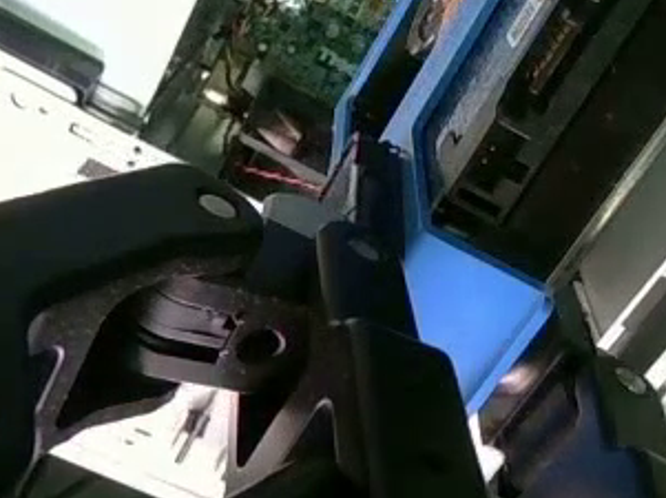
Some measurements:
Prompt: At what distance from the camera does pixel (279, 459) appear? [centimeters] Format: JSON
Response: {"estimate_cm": 9.9}

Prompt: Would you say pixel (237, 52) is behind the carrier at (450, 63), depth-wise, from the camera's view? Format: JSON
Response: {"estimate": true}

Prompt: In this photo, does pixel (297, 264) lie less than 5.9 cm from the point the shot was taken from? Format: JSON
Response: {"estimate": false}

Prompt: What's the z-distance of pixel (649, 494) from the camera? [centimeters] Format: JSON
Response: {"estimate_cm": 9.4}

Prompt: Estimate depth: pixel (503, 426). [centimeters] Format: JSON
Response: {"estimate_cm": 13.3}

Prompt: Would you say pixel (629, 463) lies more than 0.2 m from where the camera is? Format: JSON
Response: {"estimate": false}

